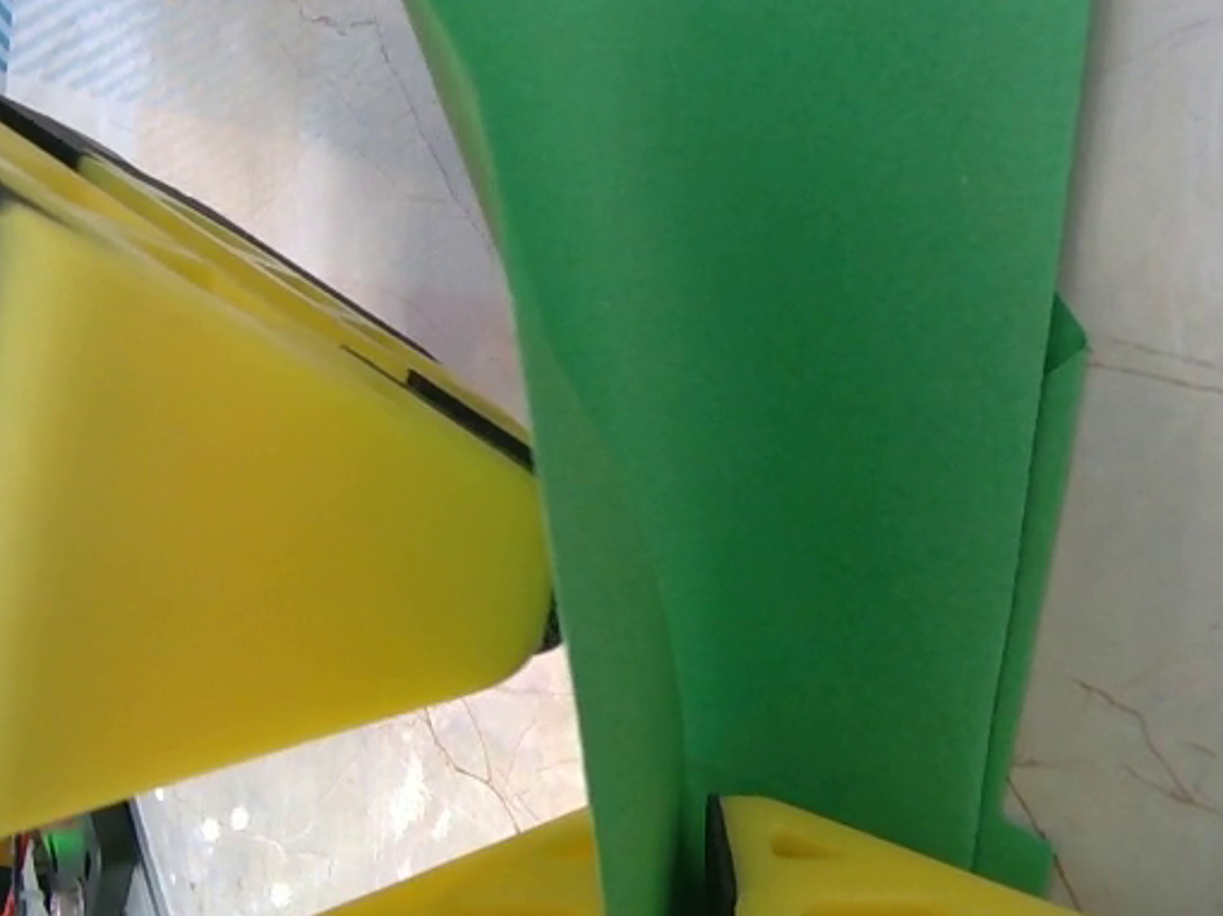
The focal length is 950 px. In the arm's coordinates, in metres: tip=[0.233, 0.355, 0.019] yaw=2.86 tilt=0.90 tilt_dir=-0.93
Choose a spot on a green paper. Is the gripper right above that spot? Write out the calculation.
Green paper: pixel (768, 137)
Spot straight below the gripper: (757, 819)
Gap right in the image ≈ 0.013 m
Gap up in the image ≈ 0.066 m
Image right, in the arm's axes = (cos(yaw), sin(yaw)) = (cos(2.86), sin(2.86)) = (-0.961, 0.278)
Image up, in the arm's axes = (-sin(yaw), cos(yaw)) = (-0.278, -0.961)
Move = gap right × image right + gap up × image up = 0.013 × (-0.961, 0.278) + 0.066 × (-0.278, -0.961) = (-0.031, -0.060) m
Target = tip + move = (0.233, 0.355) + (-0.031, -0.060) = (0.202, 0.295) m
Distance to move = √((-0.031)² + (-0.060)²) = 0.068 m
Lined up (within 0.02 m)? 0.068 ≥ 0.02, so no
